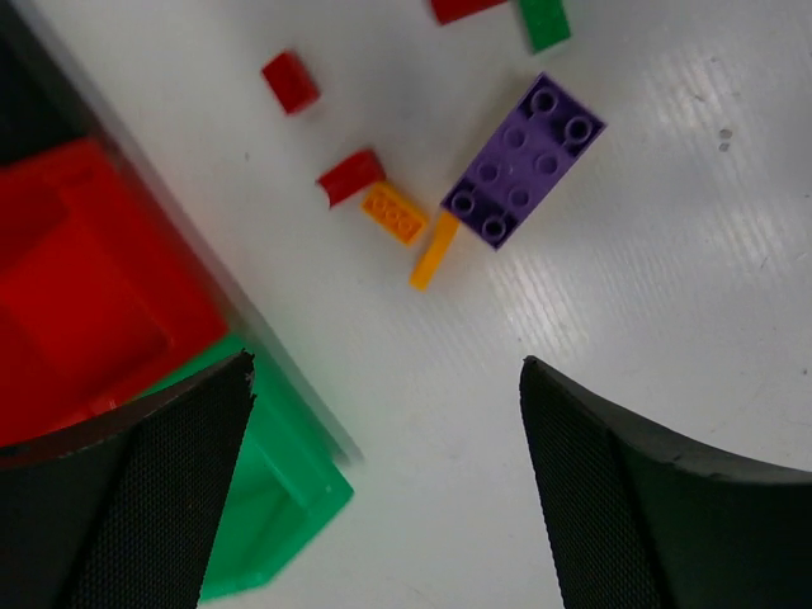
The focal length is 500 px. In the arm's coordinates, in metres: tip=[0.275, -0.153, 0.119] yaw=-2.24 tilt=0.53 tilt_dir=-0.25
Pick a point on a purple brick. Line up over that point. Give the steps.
Purple brick: at (548, 130)
Spot straight below the gripper: (448, 255)
Error right in the picture ≈ 0.042 m
Error up in the picture ≈ 0.063 m
Picture right, in the arm's axes = (cos(yaw), sin(yaw)) = (cos(-2.24), sin(-2.24)) = (-0.620, -0.784)
Picture up, in the arm's axes = (-sin(yaw), cos(yaw)) = (0.784, -0.620)
Move = error right * picture right + error up * picture up = 0.042 * (-0.620, -0.784) + 0.063 * (0.784, -0.620) = (0.023, -0.072) m
Target = tip + move = (0.275, -0.153) + (0.023, -0.072) = (0.298, -0.225) m
Length of the move = sqrt(0.023^2 + (-0.072)^2) = 0.076 m
Lined up before moving (within 0.02 m)? 0.076 >= 0.02, so no
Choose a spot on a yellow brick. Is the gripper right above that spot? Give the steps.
Yellow brick: at (387, 206)
Spot straight below the gripper: (448, 255)
Error right in the picture ≈ -0.030 m
Error up in the picture ≈ 0.025 m
Picture right, in the arm's axes = (cos(yaw), sin(yaw)) = (cos(-2.24), sin(-2.24)) = (-0.620, -0.784)
Picture up, in the arm's axes = (-sin(yaw), cos(yaw)) = (0.784, -0.620)
Move = error right * picture right + error up * picture up = -0.030 * (-0.620, -0.784) + 0.025 * (0.784, -0.620) = (0.038, 0.008) m
Target = tip + move = (0.275, -0.153) + (0.038, 0.008) = (0.313, -0.145) m
Length of the move = sqrt(0.038^2 + 0.008^2) = 0.039 m
Lined up (within 0.02 m)? 0.039 >= 0.02, so no
